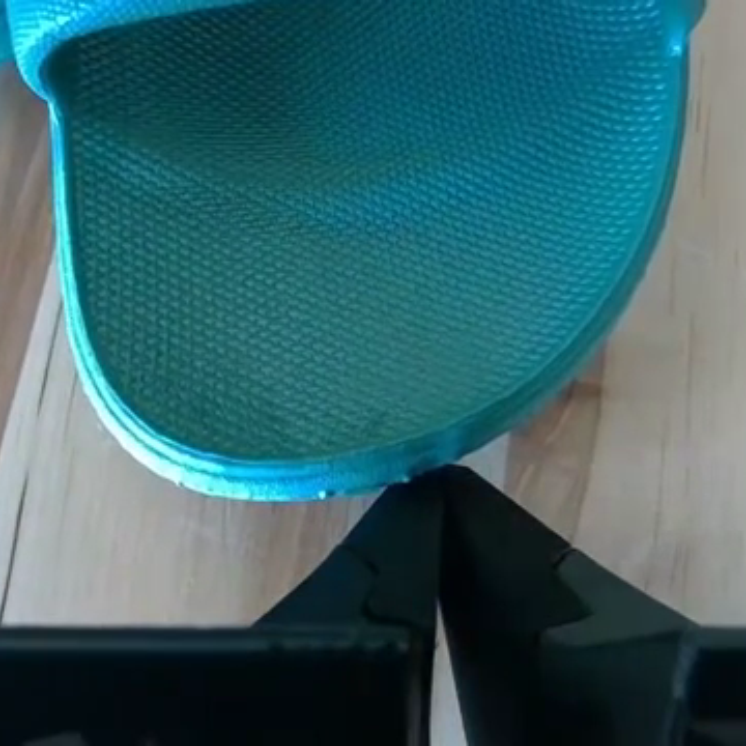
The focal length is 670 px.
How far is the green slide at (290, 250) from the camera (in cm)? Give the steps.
Actual size ≈ 9.7 cm
Edges: (59, 250), (653, 250)
Apparent size = 653 − 59 = 594 px
Depth = focal length × actual size ÷ apparent size = 670 × 9.7 ÷ 594 = 10.9 cm
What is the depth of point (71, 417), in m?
0.119
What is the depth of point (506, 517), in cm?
8.3
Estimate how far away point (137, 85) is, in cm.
11.4
